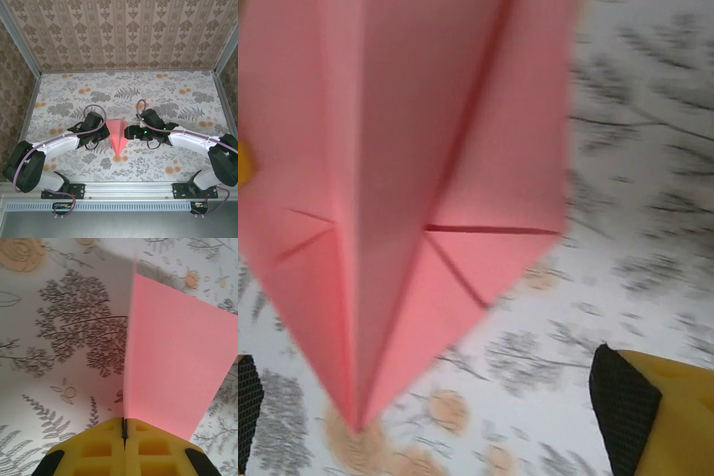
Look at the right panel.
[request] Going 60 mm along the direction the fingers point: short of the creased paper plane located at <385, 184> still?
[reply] Yep.
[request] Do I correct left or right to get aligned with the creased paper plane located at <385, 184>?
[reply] left
